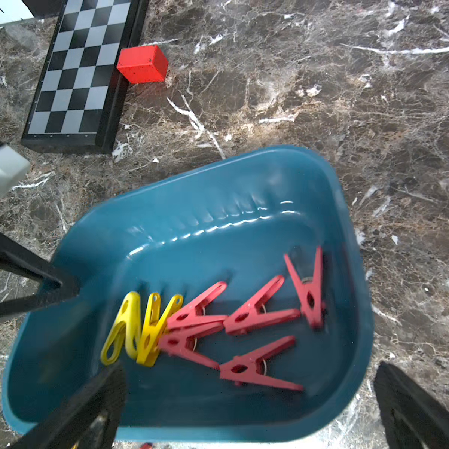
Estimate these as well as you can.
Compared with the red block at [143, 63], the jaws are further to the right in the image.
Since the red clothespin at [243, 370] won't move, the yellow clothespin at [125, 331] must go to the right in the image to meet it.
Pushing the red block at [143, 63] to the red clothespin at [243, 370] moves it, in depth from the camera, closer
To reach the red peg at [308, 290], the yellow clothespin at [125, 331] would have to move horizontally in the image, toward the right.
